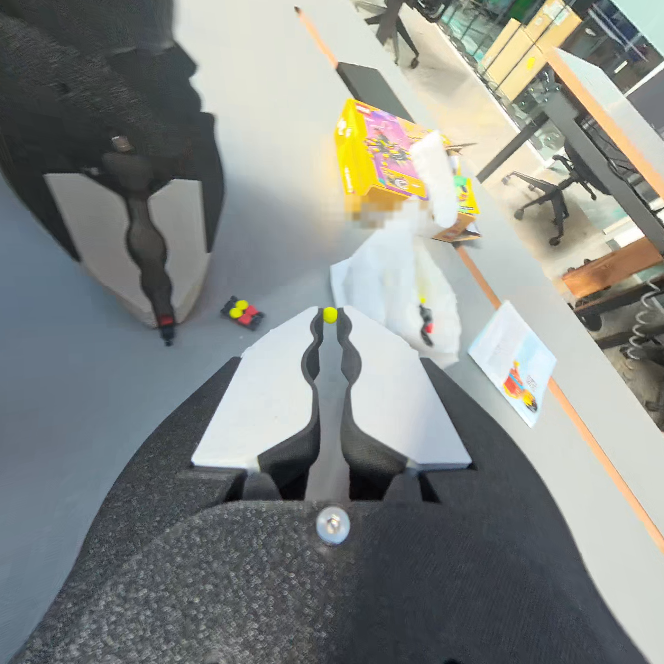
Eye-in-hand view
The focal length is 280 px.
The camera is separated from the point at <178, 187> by 151 mm.
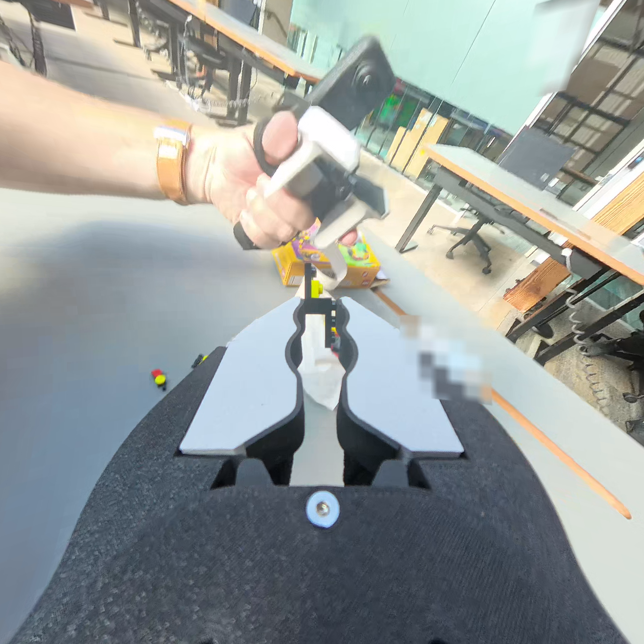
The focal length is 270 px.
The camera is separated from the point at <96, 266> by 320 mm.
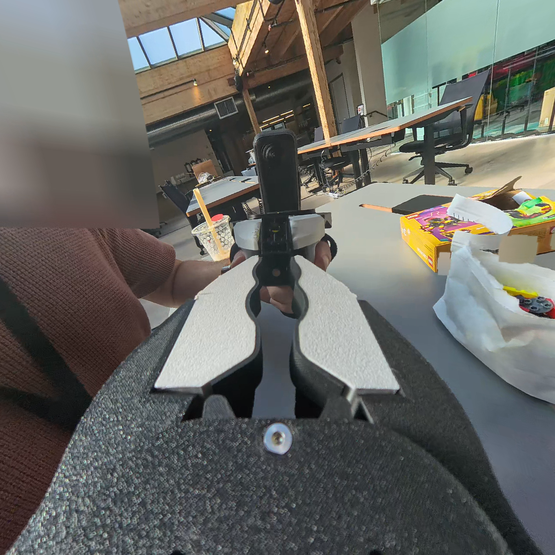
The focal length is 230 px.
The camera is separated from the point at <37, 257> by 214 mm.
